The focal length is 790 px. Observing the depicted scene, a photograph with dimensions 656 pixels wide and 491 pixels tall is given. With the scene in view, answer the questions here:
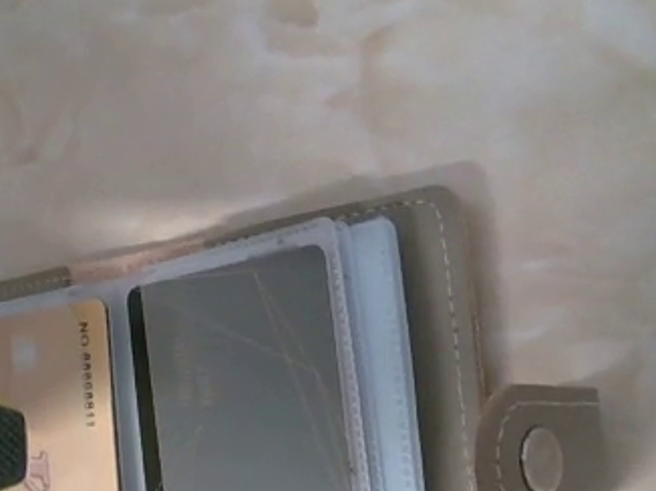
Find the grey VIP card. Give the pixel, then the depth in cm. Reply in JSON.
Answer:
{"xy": [250, 459], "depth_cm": 15.7}

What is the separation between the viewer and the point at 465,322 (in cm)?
15.1

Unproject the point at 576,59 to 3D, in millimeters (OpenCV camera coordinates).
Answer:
(44, -33, 147)

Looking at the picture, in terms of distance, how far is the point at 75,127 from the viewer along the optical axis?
0.669 feet

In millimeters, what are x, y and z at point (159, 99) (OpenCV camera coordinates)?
(-40, -34, 192)

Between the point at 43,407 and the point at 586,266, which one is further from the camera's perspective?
the point at 43,407

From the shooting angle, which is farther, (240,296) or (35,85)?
(35,85)

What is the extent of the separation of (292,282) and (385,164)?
0.030m

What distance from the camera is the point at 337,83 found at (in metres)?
0.170

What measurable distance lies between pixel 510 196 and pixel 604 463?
0.166 feet

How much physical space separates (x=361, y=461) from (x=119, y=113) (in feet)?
0.348

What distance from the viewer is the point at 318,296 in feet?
0.499

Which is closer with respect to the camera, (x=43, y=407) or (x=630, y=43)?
(x=630, y=43)

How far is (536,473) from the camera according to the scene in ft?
0.369

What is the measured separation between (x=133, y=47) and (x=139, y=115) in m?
0.017

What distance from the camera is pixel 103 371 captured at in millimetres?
178

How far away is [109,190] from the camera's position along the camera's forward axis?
196mm

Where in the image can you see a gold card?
(37, 479)

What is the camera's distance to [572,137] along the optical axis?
0.146 meters
